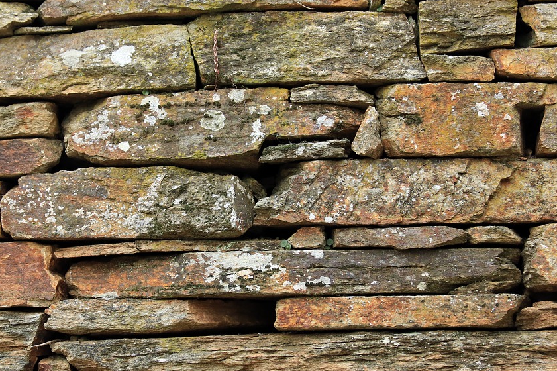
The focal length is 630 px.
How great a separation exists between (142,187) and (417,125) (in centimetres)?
156

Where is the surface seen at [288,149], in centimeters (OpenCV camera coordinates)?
(5, -20, 349)

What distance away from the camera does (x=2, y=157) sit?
11.6 feet

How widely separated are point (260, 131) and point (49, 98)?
127cm

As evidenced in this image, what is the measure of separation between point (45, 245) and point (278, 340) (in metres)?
1.44

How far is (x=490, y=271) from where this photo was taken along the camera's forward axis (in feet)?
11.4

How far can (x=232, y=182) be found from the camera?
11.5 feet

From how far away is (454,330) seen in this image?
3.46 m

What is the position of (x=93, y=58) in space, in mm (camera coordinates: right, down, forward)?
(-1066, -732, 3562)

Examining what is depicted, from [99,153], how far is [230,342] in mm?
1286

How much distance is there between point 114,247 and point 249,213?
2.55 feet

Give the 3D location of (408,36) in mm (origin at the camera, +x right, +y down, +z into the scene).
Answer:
(725, -832, 3608)

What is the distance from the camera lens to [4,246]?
11.5 feet

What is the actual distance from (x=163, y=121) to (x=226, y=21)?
0.68m

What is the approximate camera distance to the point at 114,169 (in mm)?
3500

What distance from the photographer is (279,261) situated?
135 inches

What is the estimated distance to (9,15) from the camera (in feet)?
11.8

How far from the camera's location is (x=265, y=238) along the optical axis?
3.59 m
